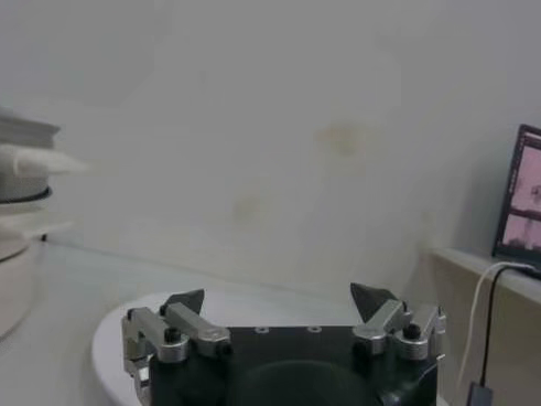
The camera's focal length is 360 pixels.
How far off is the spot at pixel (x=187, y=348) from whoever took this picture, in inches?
5.7 in
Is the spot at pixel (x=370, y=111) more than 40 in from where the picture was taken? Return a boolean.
false
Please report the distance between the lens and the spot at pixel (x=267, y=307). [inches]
24.3 in
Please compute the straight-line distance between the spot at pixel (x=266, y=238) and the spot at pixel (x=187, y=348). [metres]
0.587 m
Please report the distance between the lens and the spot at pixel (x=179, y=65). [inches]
27.1 in
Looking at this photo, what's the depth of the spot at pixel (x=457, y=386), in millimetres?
629 mm
